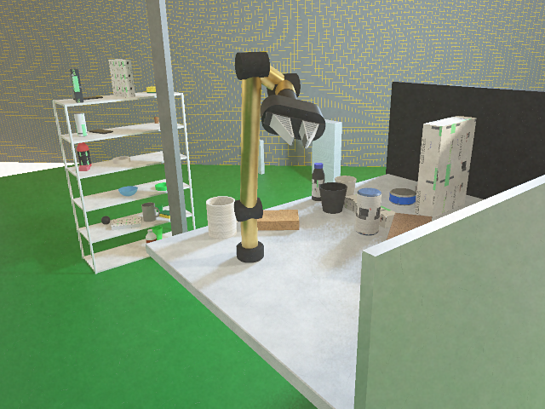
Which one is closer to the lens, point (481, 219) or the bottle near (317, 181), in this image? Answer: Point (481, 219)
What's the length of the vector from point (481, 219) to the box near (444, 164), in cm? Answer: 72 centimeters
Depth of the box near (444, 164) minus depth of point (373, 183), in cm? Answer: -37 centimeters
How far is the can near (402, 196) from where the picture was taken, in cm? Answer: 144 centimeters
